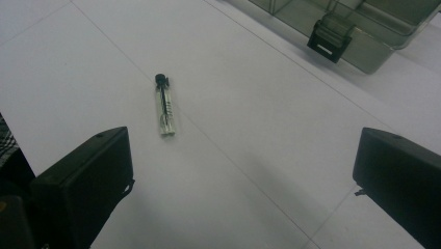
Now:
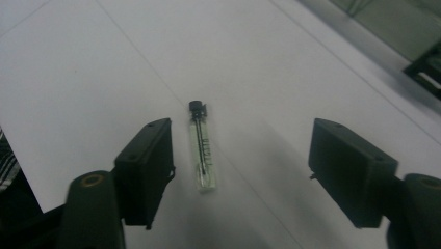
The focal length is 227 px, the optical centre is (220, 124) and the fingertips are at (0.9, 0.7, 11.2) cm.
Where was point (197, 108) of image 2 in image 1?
[161, 79]
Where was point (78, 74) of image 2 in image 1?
[67, 66]
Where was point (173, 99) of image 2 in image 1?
[143, 77]
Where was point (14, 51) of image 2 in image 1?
[13, 54]
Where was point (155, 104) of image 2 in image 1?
[129, 82]
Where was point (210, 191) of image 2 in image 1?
[170, 135]
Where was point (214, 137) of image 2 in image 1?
[175, 100]
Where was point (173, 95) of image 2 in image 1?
[143, 75]
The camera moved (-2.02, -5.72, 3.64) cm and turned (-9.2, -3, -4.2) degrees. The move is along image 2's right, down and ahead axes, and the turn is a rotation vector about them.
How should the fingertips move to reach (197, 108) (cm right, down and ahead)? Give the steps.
Match in image 1: (161, 79)
Lens distortion: small
Without the rotation = (161, 79) rotated by (9.2, 3, 4.2) degrees = (176, 36)
Shift in y = 36 − 108 = -72 px
Pixels from centre = 36 − 124 = -88 px
Depth = (focal length × move down − pixels from centre × move ahead) ÷ shift = (227 × (-5.72) − (-88) × 3.64) ÷ (-72) = (-1298.44 − (-320.32)) ÷ (-72) = -978.12 ÷ (-72) = 13.6 cm
Right of the camera = (x − centre x) × depth ÷ focal length = (197 − 220) × 13.6 ÷ 227 = -1.4 cm
Down from the camera = (y − centre y) × depth ÷ focal length = (108 − 124) × 13.6 ÷ 227 = -1.0 cm
Offset = (right, down, depth) − fingertips = (-1.4, -1.0, 13.6) − (0.9, 0.7, 11.2) = (-2.3, -1.7, 2.4) cm
Between the fingers? no
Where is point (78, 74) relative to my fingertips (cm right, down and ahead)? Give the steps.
Match in image 1: (67, 66)
Lens distortion: small
Without the rotation = (67, 66) rotated by (9.2, 3, 4.2) degrees = (81, 17)
Shift in y = 17 − 74 = -57 px
Pixels from centre = 17 − 124 = -107 px
Depth = (focal length × move down − pixels from centre × move ahead) ÷ shift = (227 × (-5.72) − (-107) × 3.64) ÷ (-57) = (-1298.44 − (-389.48)) ÷ (-57) = -908.96 ÷ (-57) = 15.9 cm
Right of the camera = (x − centre x) × depth ÷ focal length = (78 − 220) × 15.9 ÷ 227 = -9.9 cm
Down from the camera = (y − centre y) × depth ÷ focal length = (74 − 124) × 15.9 ÷ 227 = -3.5 cm
Offset = (right, down, depth) − fingertips = (-9.9, -3.5, 15.9) − (0.9, 0.7, 11.2) = (-10.8, -4.2, 4.7) cm
Between the fingers? no
